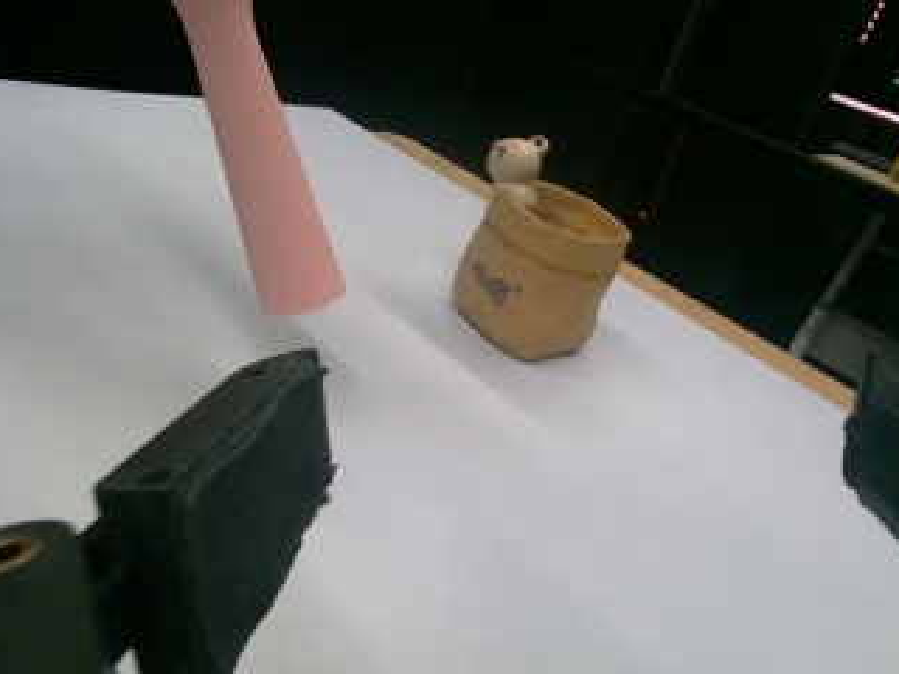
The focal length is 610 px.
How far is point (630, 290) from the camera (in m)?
0.47
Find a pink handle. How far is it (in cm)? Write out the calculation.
Position in the image: (290, 254)
Edge pixels: (222, 161), (292, 141)
Size in the image = √((292 - 222)² + (161 - 141)²) = 73 px
Actual size ≈ 2.4 cm
Depth = focal length × actual size / size in the image = 610 × 2.4 / 73 = 20.1 cm
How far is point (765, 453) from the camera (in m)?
0.33
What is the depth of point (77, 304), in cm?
25.7
